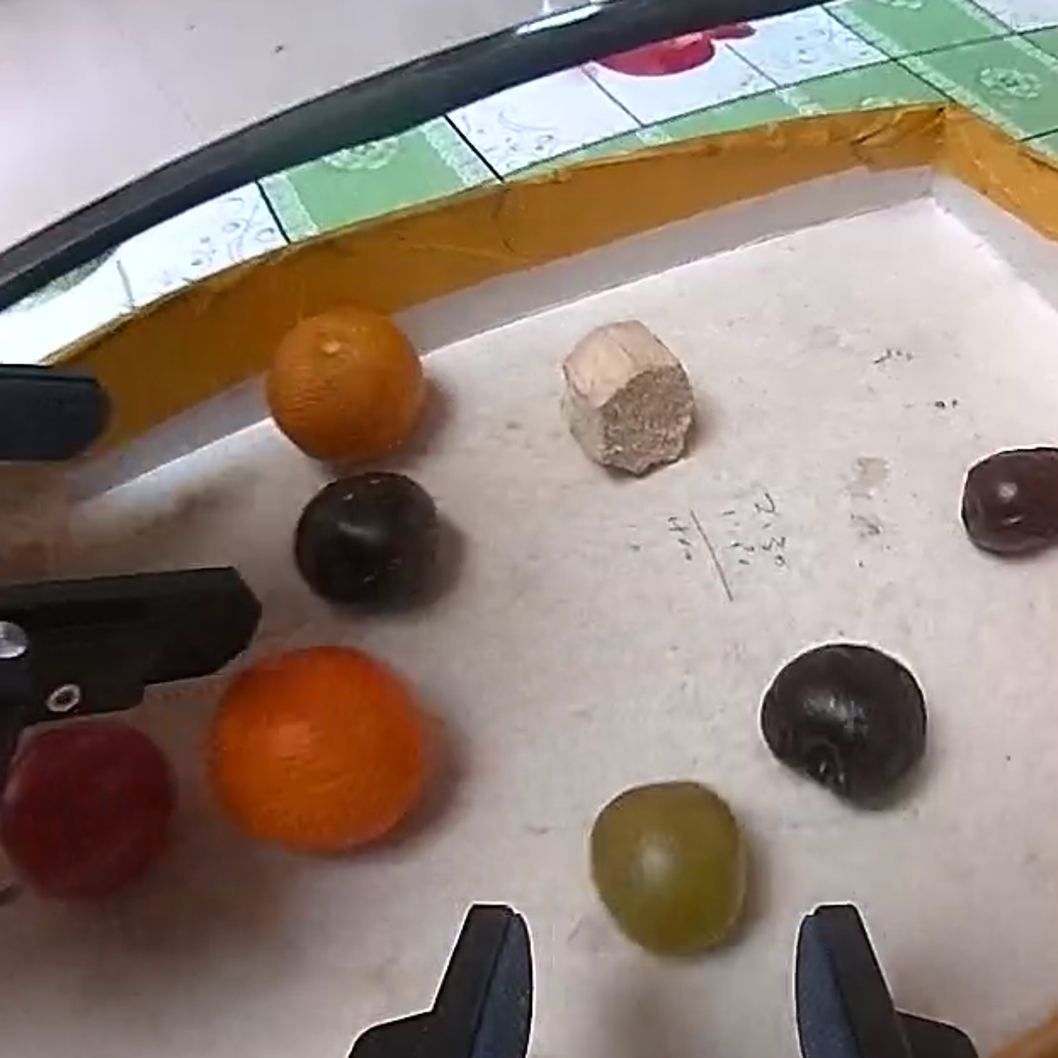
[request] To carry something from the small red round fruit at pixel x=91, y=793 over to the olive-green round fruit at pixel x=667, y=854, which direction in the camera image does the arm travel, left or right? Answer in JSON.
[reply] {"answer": "right"}
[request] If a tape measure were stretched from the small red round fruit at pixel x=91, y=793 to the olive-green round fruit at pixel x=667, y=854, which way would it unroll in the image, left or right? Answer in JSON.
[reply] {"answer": "right"}
